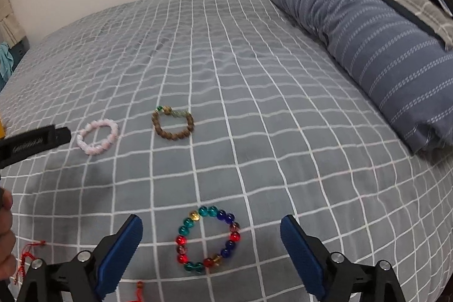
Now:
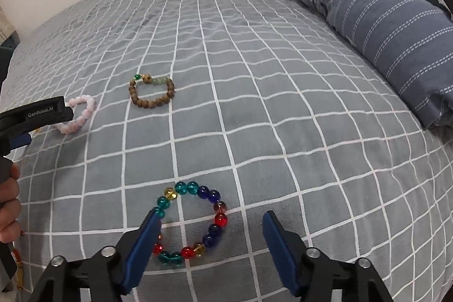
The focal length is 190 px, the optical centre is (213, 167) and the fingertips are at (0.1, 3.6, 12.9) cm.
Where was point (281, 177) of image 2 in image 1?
[283, 202]
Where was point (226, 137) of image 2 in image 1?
[238, 169]
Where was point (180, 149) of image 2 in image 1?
[201, 179]
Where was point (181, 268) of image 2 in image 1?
[203, 275]
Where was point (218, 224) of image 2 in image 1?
[233, 240]
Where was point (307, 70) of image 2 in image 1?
[308, 107]
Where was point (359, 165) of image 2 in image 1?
[347, 192]
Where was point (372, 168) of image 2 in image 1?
[359, 194]
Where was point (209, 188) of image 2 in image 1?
[226, 212]
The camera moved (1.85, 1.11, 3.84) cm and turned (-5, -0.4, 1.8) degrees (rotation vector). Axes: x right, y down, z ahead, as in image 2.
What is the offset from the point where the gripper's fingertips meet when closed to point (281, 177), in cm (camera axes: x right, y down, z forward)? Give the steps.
Same point in image 1: (283, 202)
Lens distortion: small
With the camera's turn undone = (283, 202) rotated by (5, 0.4, -1.8) degrees = (284, 183)
Parallax in y = 183 - 177 = 6 px, too small to triangulate
Estimated depth ≈ 15.4 cm
Right of the camera ≈ 5.8 cm
Down from the camera ≈ 0.8 cm
Offset = (right, down, depth) - fingertips = (5.8, 0.8, 15.4) - (0.1, 3.6, 12.9) = (5.7, -2.8, 2.5) cm
If I closed now, would that point be between the fingertips? no
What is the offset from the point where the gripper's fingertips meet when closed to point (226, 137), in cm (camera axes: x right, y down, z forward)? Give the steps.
Same point in image 1: (238, 169)
Lens distortion: small
With the camera's turn undone = (238, 169) rotated by (5, 0.4, -1.8) degrees = (239, 152)
Parallax in y = 152 - 137 = 15 px
Pixels from centre = 152 - 167 = -15 px
Depth = (focal length * move down - pixels from centre * move ahead) / parallax = (190 * 1.11 - (-15) * 3.84) / 15 = (210.9 - (-57.6)) / 15 = 268.5 / 15 = 17.9 cm
Right of the camera = (x - centre x) * depth / focal length = (226 - 213) * 17.9 / 190 = 1.2 cm
Down from the camera = (y - centre y) * depth / focal length = (137 - 167) * 17.9 / 190 = -2.8 cm
Offset = (right, down, depth) - fingertips = (1.2, -2.8, 17.9) - (0.1, 3.6, 12.9) = (1.1, -6.4, 5.0) cm
If I closed now, would that point be between the fingertips? no
